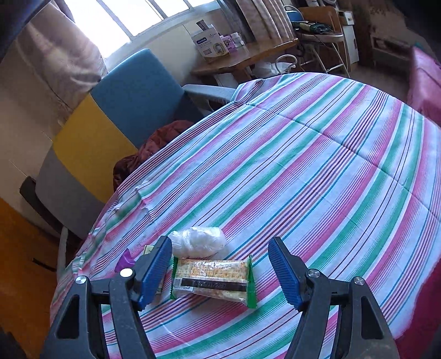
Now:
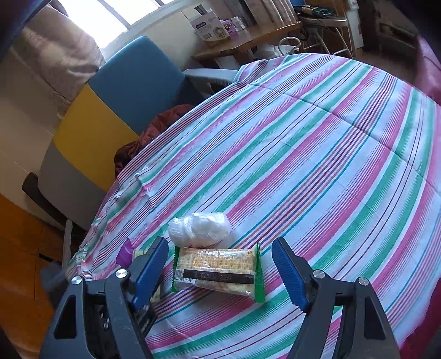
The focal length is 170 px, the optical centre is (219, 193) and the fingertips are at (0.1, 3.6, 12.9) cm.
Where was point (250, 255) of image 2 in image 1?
[243, 266]
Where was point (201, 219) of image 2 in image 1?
[198, 232]
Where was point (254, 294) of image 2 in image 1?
[247, 300]
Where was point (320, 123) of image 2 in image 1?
[310, 143]
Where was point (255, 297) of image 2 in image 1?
[247, 303]
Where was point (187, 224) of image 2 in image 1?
[185, 237]
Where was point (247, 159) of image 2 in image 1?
[241, 178]
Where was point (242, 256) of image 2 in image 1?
[236, 266]
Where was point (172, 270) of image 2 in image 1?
[171, 279]
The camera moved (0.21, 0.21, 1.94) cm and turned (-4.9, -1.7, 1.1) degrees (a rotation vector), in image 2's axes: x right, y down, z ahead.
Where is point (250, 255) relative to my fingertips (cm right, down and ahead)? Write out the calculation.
Match in image 1: (243, 266)
Lens distortion: small
Without the rotation = (243, 266) rotated by (4.9, 1.7, -1.1) degrees = (249, 249)
Parallax in y = 249 - 255 = -6 px, too small to triangulate
Estimated depth ≈ 15.8 cm
Right of the camera ≈ 3.1 cm
Down from the camera ≈ 6.2 cm
From the fingertips = (right, down, depth) - fingertips = (3.1, 6.2, 15.8) - (0.1, 3.6, 12.9) = (3.0, 2.6, 2.9) cm
Between the fingers? no
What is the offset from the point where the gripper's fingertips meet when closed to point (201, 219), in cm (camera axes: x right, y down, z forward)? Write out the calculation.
Match in image 1: (198, 232)
Lens distortion: small
Without the rotation = (198, 232) rotated by (4.9, 1.7, -1.1) degrees = (204, 217)
Parallax in x = 204 - 201 = 3 px, too small to triangulate
Estimated depth ≈ 18.6 cm
Right of the camera = (x - centre x) × depth / focal length = (201 - 219) × 18.6 / 170 = -2.0 cm
Down from the camera = (y - centre y) × depth / focal length = (219 - 193) × 18.6 / 170 = 2.8 cm
From the fingertips = (right, down, depth) - fingertips = (-2.0, 2.8, 18.6) - (0.1, 3.6, 12.9) = (-2.1, -0.8, 5.7) cm
Between the fingers? no
